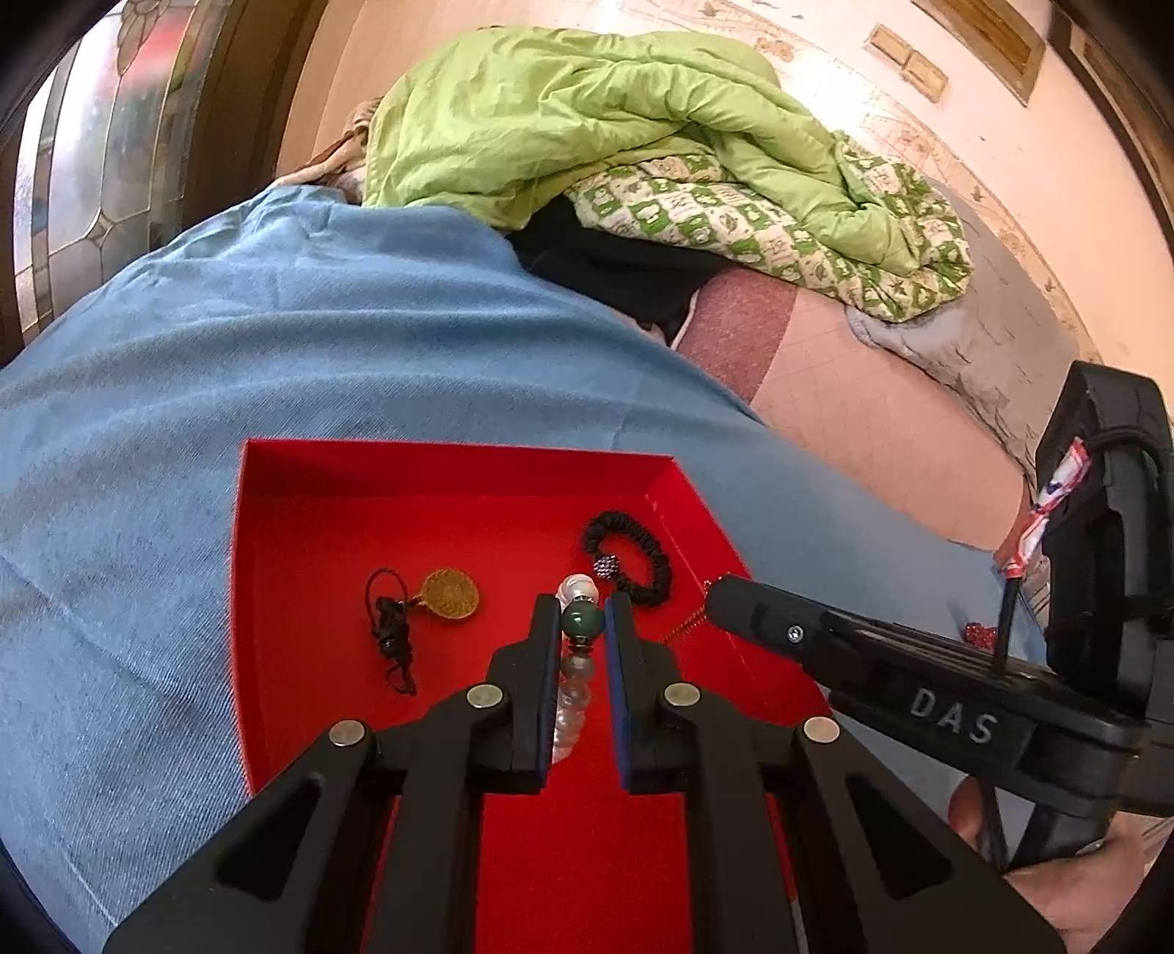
The small gold pendant is approximately 2.5 cm in width.
A straight line from the green quilt at (507, 117) to the red tray at (585, 869) would be 60.3 cm long.
